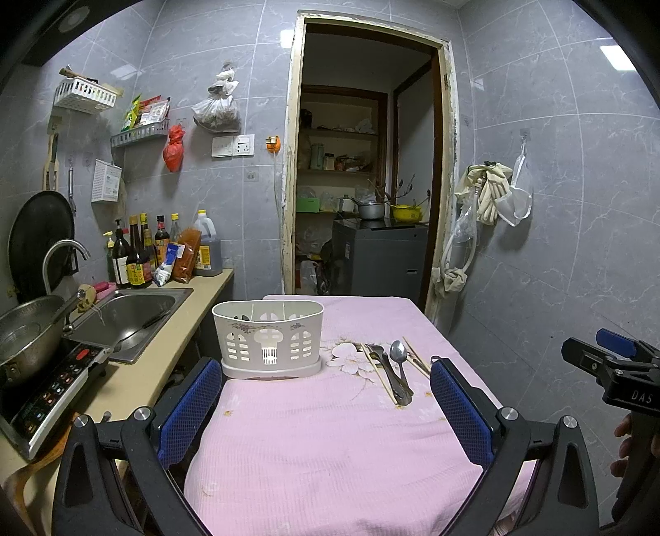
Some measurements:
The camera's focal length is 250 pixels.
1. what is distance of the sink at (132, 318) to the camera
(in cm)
Estimated at 71.5 cm.
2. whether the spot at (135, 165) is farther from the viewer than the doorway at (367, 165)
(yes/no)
No.
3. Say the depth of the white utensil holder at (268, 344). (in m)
Close to 0.396 m.
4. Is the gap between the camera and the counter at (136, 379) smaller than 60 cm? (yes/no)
Yes.
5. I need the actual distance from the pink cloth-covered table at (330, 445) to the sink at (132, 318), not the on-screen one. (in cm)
It's about 82.3 cm.
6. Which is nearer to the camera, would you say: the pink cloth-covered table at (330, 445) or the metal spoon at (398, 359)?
Closer: the pink cloth-covered table
